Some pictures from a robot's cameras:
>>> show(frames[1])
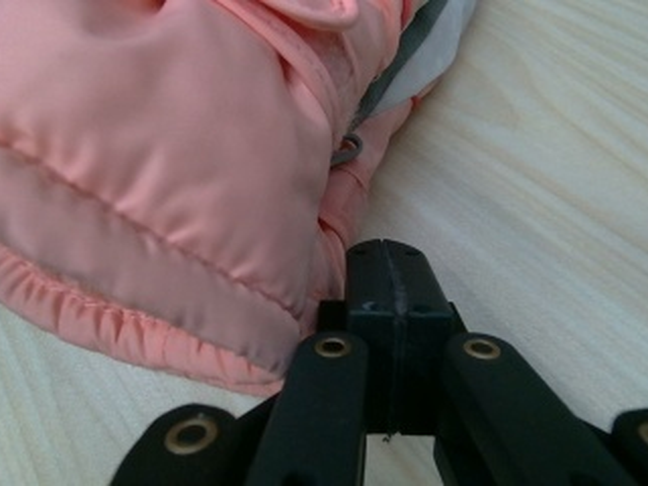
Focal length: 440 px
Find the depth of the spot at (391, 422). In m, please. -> approximately 0.079 meters
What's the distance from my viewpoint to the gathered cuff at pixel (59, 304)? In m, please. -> approximately 0.096 meters
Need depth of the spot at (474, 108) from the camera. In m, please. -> approximately 0.159 meters
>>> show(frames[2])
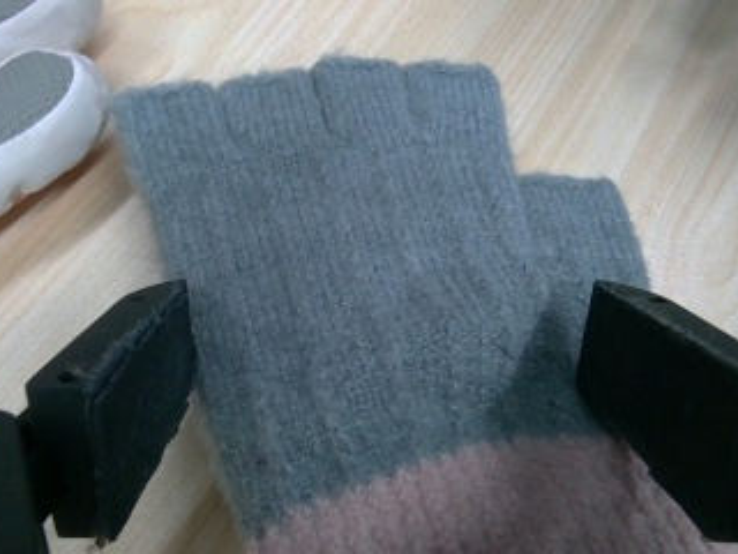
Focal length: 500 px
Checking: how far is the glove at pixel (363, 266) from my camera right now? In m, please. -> approximately 0.098 meters
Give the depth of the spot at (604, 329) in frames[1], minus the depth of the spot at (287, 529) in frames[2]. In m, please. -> 0.043 meters
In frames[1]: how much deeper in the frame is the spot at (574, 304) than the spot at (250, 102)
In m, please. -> approximately 0.056 meters
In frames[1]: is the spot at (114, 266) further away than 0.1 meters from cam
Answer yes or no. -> no
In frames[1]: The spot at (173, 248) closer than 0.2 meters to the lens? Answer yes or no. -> yes
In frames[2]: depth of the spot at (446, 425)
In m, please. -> approximately 0.090 meters
